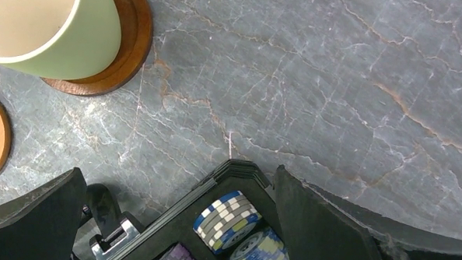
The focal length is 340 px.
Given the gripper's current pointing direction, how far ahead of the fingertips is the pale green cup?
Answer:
approx. 13.4cm
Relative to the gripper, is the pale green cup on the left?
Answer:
yes
